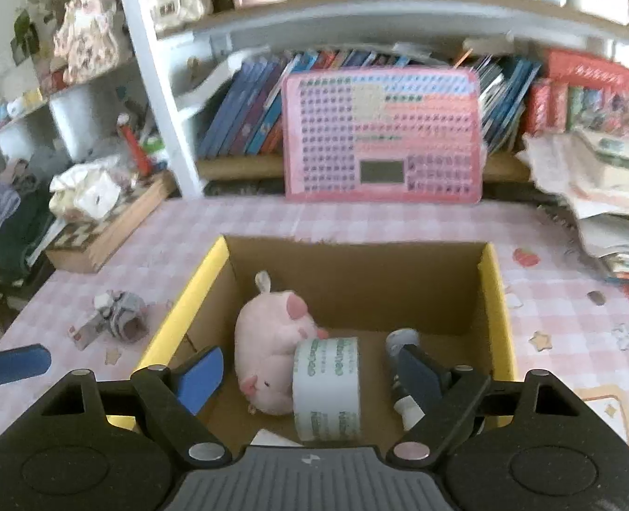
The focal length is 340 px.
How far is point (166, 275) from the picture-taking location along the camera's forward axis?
17.72 inches

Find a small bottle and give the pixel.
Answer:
(401, 339)

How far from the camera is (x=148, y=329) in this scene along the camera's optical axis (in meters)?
0.370

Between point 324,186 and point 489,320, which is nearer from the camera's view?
point 489,320

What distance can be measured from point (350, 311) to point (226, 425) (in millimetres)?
151

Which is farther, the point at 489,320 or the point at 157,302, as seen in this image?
the point at 157,302

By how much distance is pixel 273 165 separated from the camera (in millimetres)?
584

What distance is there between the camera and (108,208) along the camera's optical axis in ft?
1.770

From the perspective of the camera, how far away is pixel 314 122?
1.590ft

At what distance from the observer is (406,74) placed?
1.388 ft

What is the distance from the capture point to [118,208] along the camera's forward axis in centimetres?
55.0

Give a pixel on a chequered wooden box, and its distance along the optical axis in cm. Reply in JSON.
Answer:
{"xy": [101, 232], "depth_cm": 49.1}

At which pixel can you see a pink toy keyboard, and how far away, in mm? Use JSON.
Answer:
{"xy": [383, 136], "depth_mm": 459}

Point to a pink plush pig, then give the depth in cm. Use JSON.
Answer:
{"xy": [269, 344], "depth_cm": 25.1}

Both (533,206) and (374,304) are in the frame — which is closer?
(374,304)

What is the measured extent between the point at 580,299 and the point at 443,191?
236 mm

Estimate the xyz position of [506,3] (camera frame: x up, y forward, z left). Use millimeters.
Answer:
(311, 288, -236)

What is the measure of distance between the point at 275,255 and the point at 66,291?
42.2cm

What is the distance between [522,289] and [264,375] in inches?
11.16

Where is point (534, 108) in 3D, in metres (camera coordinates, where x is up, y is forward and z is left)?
(0.225, 0.409, -0.331)

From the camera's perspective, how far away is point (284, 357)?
24.9 centimetres
